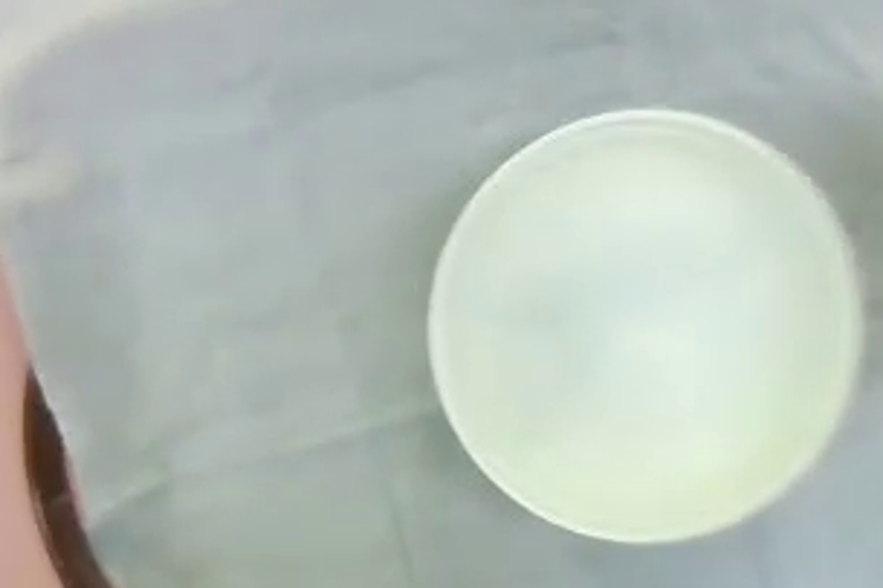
Tell me if the mint bowl seen at 647,325 would slide into a 30 cm opening without touching the sides. -> yes
Guess how far the mat seen at 198,201 is from the lens. In cm, please. -> 30.6
Depth to the mint bowl seen at 647,325, please. In cm, please. -> 30.2
